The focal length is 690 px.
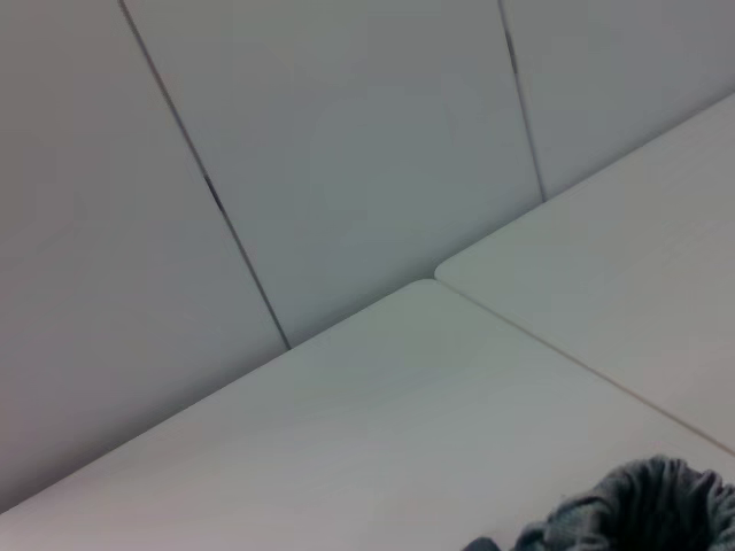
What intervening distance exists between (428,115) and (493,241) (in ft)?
0.59

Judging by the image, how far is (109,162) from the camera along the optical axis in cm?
67.7

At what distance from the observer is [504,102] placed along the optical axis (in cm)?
84.1

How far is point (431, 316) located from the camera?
2.550 ft

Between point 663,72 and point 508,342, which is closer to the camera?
point 508,342

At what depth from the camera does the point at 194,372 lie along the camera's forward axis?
79.4 cm

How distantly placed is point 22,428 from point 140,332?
0.503 ft

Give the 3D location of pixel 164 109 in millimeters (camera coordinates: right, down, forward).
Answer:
(-203, -163, 681)

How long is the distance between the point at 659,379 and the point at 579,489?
130 mm

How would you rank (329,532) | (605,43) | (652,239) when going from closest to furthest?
(329,532), (652,239), (605,43)

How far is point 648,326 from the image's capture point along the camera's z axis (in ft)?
2.11

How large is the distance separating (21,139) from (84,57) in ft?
0.31

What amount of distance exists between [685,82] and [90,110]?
2.481 feet

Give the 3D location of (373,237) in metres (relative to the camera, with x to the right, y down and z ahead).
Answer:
(0.000, -0.048, 0.830)

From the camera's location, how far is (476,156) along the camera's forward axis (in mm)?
851

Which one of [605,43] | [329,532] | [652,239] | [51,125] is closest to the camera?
[329,532]

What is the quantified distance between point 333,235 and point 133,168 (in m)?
0.23

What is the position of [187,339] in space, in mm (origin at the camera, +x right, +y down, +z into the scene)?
(-207, 69, 776)

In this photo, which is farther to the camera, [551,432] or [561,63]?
[561,63]

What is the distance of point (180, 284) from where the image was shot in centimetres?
75.1

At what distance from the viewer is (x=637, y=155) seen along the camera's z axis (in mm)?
941

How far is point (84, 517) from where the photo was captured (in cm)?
68.1

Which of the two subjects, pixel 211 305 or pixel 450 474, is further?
pixel 211 305
